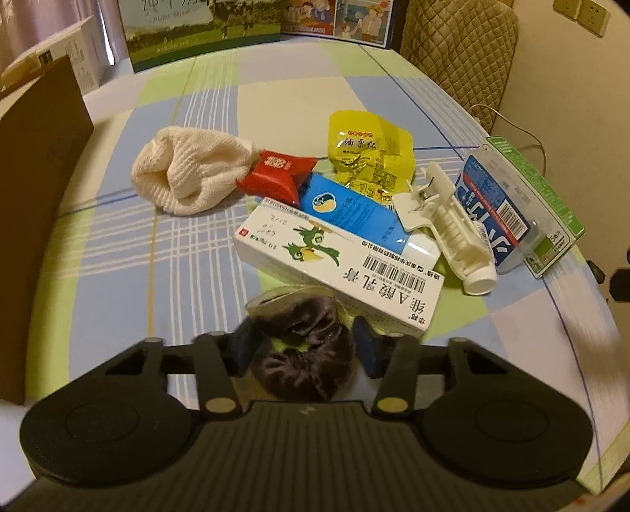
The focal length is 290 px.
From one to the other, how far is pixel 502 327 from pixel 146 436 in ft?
0.69

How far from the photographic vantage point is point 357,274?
15.9 centimetres

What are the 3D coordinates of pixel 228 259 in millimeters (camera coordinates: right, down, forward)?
(-54, 7, 193)

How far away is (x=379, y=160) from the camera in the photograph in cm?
21.9

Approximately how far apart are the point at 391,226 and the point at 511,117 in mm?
839

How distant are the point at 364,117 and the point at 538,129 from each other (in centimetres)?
72.8

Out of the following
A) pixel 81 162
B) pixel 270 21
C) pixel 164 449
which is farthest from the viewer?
pixel 270 21

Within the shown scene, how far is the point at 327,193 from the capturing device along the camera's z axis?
214 millimetres

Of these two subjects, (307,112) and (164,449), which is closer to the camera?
(164,449)

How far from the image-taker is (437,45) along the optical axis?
510 mm

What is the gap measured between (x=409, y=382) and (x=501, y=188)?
16.7 centimetres

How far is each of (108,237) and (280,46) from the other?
0.42m

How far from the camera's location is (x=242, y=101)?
1.013 ft

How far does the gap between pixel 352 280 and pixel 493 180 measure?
0.13 metres

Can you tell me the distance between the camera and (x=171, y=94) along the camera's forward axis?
1.067 feet

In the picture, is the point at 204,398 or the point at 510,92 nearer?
the point at 204,398

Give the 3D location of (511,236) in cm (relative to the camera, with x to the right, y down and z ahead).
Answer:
(14.1, -0.9, 16.8)

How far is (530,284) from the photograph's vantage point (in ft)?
0.61

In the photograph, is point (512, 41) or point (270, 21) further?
point (512, 41)

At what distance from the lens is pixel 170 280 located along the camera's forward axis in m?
0.18

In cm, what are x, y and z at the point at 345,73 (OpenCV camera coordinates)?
(5.4, -25.0, 36.3)

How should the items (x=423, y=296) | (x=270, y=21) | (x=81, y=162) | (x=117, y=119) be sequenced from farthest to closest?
(x=270, y=21) > (x=117, y=119) > (x=81, y=162) > (x=423, y=296)

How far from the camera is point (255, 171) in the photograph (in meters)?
0.19
